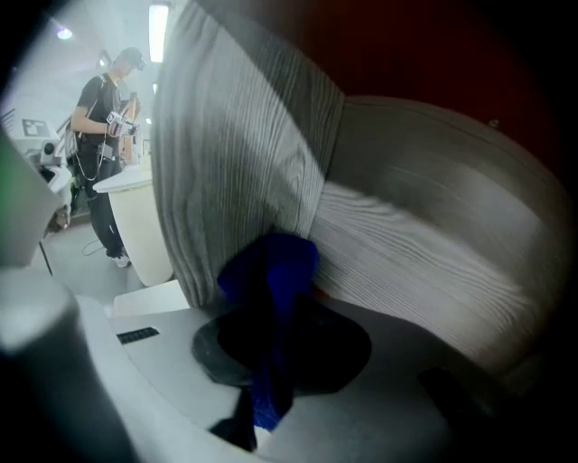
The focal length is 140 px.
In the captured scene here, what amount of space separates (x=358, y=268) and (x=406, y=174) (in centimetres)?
9.2

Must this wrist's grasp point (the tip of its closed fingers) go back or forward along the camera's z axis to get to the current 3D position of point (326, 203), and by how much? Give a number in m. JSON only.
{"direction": "forward", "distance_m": 0.028}

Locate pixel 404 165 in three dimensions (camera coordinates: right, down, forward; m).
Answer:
(0.087, -0.048, 0.079)

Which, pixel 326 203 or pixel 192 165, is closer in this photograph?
pixel 192 165

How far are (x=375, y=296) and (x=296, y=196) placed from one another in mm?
121

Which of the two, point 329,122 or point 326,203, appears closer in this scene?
point 329,122

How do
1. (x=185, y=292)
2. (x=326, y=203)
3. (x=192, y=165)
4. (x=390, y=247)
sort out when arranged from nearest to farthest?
(x=192, y=165) < (x=185, y=292) < (x=390, y=247) < (x=326, y=203)

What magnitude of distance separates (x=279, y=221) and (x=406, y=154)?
0.371 feet

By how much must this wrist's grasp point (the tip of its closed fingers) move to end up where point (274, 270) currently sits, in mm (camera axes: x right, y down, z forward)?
(-4, -20, -4)

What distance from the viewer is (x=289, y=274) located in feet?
0.33

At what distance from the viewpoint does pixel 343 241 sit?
129 mm

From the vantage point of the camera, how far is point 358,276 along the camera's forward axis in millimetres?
122

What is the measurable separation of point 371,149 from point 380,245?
0.265ft

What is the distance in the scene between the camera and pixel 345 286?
0.442ft

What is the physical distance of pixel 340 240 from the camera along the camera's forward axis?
131 mm

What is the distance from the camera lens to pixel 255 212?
3.49 inches

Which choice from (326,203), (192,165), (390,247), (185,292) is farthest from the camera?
(326,203)

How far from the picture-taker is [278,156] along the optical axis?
0.08 metres

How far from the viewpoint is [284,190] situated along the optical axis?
0.10 m

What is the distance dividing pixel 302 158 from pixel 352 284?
0.419ft

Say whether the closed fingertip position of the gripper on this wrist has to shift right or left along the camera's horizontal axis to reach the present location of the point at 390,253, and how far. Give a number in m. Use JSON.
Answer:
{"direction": "right", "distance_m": 0.093}

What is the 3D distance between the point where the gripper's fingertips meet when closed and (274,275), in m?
0.02

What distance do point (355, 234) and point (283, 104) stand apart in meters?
0.12

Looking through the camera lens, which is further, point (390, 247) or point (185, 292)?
point (390, 247)

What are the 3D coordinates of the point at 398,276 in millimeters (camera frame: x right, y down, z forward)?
(95, 41, 96)

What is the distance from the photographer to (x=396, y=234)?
94 millimetres

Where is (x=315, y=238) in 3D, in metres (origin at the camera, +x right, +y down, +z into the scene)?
(0.031, 0.011, 0.153)
